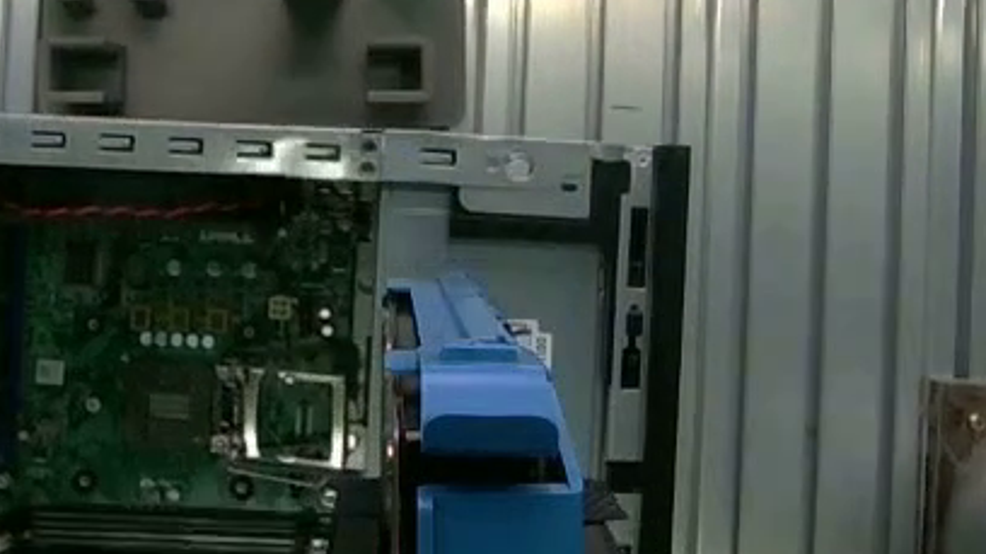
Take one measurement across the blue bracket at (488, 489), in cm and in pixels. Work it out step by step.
Real size ≈ 2.1 cm
Opposite edges: (417, 496), (580, 481)
Size in the image = sqrt((580 - 417)^2 + (496 - 481)^2) = 164 px
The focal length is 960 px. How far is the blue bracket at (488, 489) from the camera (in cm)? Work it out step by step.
Distance from the camera = focal length * real size / size in the image = 960 * 2.1 / 164 = 12.3 cm
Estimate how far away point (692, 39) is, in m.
0.49
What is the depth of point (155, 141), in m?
0.31
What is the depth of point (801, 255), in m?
0.49
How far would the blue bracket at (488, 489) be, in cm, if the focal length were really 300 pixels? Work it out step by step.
Distance from the camera = focal length * real size / size in the image = 300 * 2.1 / 164 = 3.8 cm
